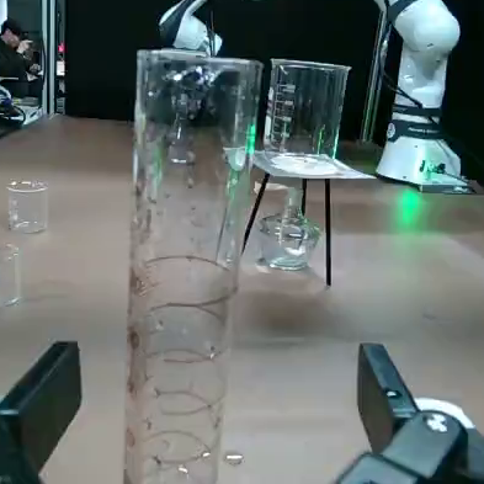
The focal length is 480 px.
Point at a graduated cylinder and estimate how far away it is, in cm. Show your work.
Location: (191, 264)
Endpoints: (130, 265), (239, 269)
Apparent size = √((239 - 130)² + (269 - 265)²) = 109 px
Real size ≈ 3.0 cm
Distance from the camera = focal length × real size / apparent size = 480 × 3.0 / 109 = 13.2 cm
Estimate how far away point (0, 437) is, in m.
0.092
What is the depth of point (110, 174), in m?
0.942
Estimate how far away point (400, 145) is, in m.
1.136
